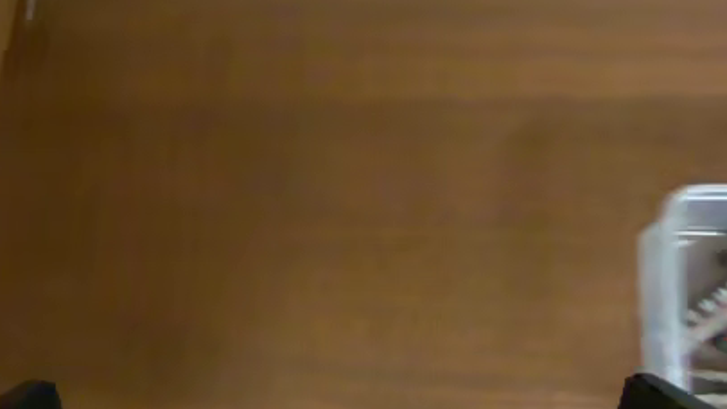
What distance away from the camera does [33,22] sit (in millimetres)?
618

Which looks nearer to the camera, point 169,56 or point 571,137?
point 571,137

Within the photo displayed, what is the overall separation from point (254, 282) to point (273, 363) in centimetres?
7.1

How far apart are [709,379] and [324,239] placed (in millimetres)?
315

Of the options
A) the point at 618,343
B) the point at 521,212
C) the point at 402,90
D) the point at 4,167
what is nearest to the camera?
the point at 618,343

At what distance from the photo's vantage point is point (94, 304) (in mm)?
526

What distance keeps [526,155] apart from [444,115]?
7.9 cm

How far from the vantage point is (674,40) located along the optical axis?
1.654 feet

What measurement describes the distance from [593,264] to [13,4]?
0.647 meters

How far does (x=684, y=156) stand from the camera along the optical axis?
1.571ft

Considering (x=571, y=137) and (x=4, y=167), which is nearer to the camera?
(x=571, y=137)

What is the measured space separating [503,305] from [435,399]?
9.2 cm

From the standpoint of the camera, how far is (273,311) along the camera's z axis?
0.499 meters

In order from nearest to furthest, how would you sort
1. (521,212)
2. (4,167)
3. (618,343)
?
(618,343), (521,212), (4,167)

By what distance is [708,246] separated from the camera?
1.492 ft

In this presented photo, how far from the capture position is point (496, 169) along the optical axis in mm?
500

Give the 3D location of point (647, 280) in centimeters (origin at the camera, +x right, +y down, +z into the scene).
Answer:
(22.1, 6.0, 46.0)

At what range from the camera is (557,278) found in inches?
18.52

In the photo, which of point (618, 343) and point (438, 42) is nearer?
point (618, 343)

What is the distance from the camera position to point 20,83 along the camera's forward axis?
60.1cm

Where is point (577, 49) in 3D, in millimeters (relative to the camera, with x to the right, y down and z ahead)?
(187, -136, 515)

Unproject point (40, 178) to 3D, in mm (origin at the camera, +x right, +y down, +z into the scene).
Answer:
(-322, -26, 568)

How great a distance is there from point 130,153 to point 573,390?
1.462 feet
